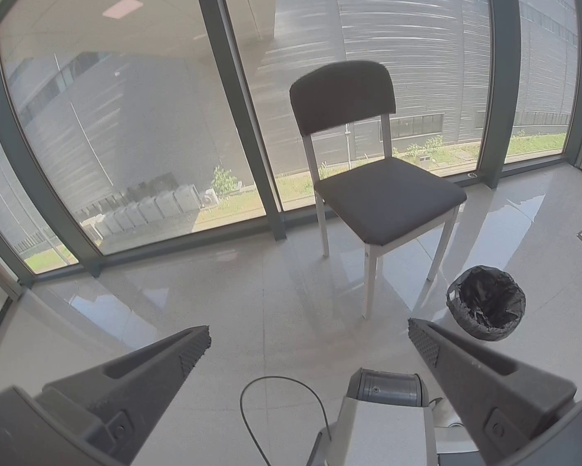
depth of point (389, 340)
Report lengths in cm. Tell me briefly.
Point (389, 340) lies at roughly 67.3 cm from the camera.

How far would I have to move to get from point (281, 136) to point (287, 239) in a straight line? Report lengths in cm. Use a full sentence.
The vector from point (281, 136) to point (287, 239) has a length of 54.5 cm.

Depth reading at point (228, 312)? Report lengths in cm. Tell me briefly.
The scene depth at point (228, 312) is 90.7 cm.

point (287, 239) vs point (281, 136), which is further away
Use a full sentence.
As for point (287, 239) and point (281, 136), the farther away is point (287, 239).

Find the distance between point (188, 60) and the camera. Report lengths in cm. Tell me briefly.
In camera coordinates, point (188, 60) has a depth of 69.3 cm.

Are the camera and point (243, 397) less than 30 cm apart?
No.

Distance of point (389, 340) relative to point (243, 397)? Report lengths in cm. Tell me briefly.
As the crow flies, point (243, 397) to point (389, 340) is 54.5 cm.

